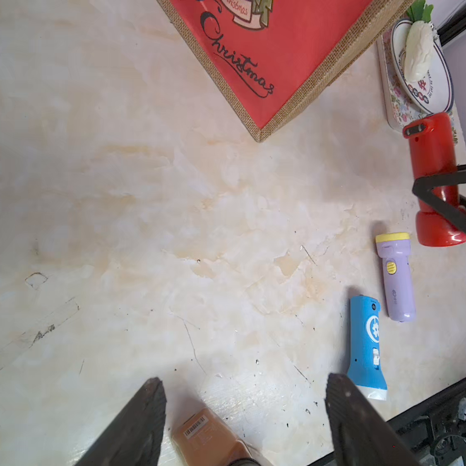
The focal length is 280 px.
Q: Q: how far are the fingertips from the red flashlight @ (428, 133)? Roughly is fine. Answer in a sentence.
A: Distance from the claw tips to the red flashlight @ (428, 133) is estimated at 28 centimetres.
